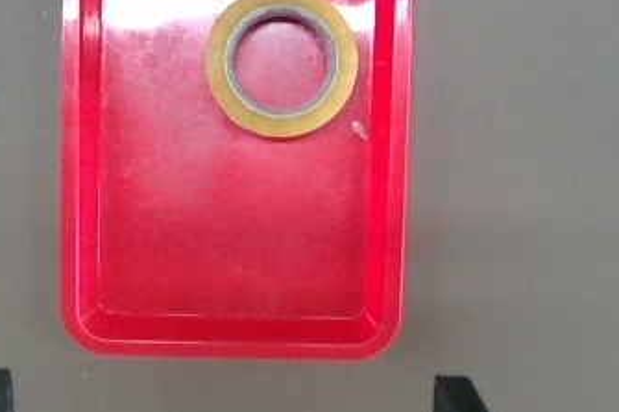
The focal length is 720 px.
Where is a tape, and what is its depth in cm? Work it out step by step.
Position in the image: (278, 0)
Edges: (206, 61), (357, 61)
Apparent size = 357 − 206 = 151 px
Actual size ≈ 11.1 cm
Depth = focal length × actual size / apparent size = 720 × 11.1 / 151 = 52.9 cm
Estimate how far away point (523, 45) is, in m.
0.58
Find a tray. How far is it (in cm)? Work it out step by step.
Position in the image: (220, 239)
Edges: (61, 136), (405, 145)
Apparent size = √((405 − 61)² + (145 − 136)²) = 344 px
Actual size ≈ 26.5 cm
Depth = focal length × actual size / apparent size = 720 × 26.5 / 344 = 55.5 cm
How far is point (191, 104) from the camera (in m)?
0.57
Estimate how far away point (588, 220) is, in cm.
58.6
